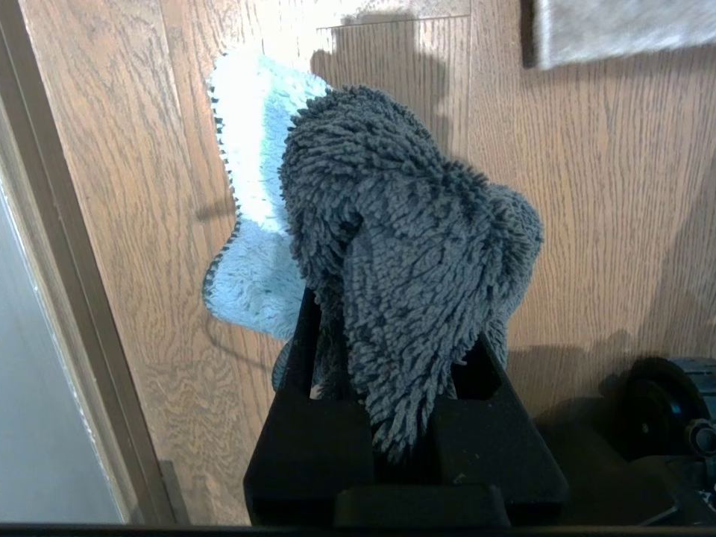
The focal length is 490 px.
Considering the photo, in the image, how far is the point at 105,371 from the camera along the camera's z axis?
1.764 feet

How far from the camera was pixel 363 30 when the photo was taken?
43.4cm

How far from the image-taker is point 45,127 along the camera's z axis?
45.4 cm

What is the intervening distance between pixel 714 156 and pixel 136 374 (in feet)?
2.209

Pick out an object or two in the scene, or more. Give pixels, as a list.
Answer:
- cloth (412,245)

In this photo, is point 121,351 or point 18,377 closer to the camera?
point 18,377

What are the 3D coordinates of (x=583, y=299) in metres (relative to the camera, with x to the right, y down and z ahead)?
(0.249, 0.034, 0.545)

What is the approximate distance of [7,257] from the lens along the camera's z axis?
1.398ft

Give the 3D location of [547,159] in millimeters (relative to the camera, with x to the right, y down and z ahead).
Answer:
(185, -106, 482)

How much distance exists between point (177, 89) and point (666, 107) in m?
0.457

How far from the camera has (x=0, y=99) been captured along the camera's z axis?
40.2 centimetres

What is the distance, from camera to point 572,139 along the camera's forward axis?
0.474 meters

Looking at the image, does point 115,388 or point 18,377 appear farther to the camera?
point 115,388

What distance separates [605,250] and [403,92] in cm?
27.0

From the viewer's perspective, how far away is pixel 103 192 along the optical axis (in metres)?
0.495

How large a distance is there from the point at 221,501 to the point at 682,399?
585 millimetres

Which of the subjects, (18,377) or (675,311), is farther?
(675,311)

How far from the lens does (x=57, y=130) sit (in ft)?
1.540
